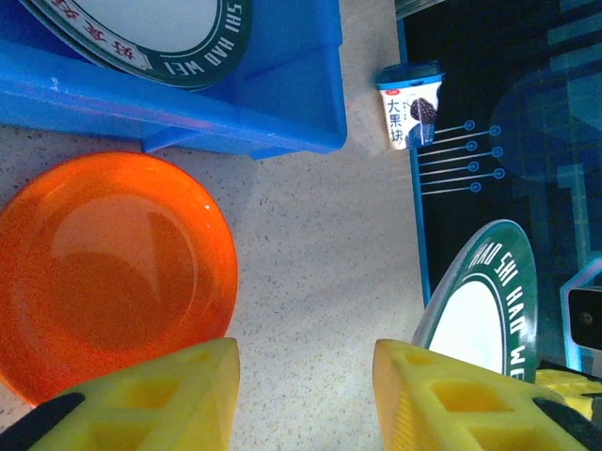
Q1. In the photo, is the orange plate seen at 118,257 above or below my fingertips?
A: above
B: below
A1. A: above

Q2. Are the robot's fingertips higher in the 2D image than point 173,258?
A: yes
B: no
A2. B: no

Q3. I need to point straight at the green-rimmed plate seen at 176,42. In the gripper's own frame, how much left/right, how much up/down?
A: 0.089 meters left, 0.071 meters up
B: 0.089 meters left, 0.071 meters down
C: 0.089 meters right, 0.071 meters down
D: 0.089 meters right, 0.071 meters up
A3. A: 0.089 meters left, 0.071 meters up

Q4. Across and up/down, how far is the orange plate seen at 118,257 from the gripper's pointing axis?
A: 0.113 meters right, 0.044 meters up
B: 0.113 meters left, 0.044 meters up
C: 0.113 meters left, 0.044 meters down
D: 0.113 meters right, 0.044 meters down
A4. C: 0.113 meters left, 0.044 meters down

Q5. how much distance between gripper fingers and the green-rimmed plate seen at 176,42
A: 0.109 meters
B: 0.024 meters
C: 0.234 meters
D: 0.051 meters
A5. C: 0.234 meters

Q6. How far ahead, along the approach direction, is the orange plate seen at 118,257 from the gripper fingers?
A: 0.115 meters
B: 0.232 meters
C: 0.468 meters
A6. A: 0.115 meters

